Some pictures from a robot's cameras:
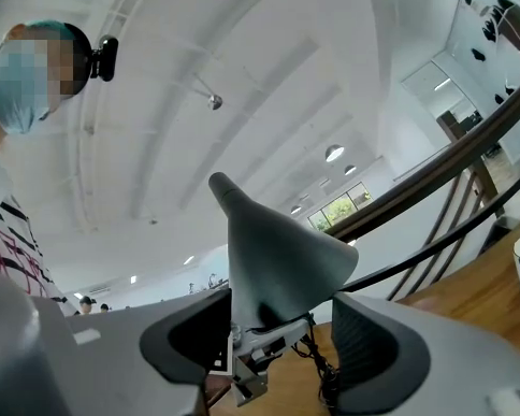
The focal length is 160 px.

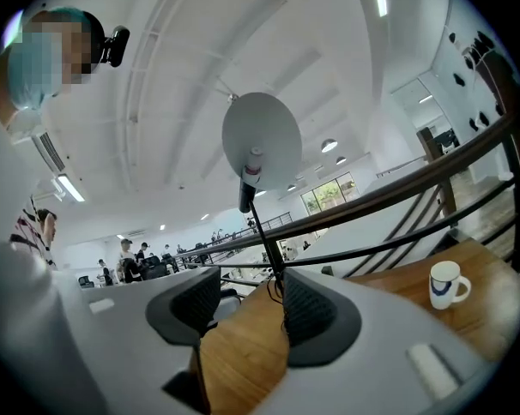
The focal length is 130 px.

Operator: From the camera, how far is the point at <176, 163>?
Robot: 3.78 meters
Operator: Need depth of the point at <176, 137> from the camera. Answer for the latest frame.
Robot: 2.85 meters
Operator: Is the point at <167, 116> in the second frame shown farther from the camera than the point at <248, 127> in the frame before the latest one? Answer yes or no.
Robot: No
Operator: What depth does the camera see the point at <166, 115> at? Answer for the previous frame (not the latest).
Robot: 2.63 meters
